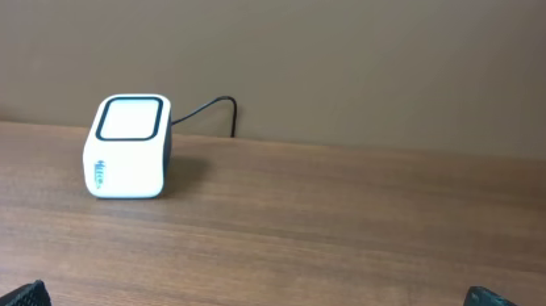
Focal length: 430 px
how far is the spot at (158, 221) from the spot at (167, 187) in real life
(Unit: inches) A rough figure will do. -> approximately 3 in
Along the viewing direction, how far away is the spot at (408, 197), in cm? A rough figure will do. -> approximately 51 cm
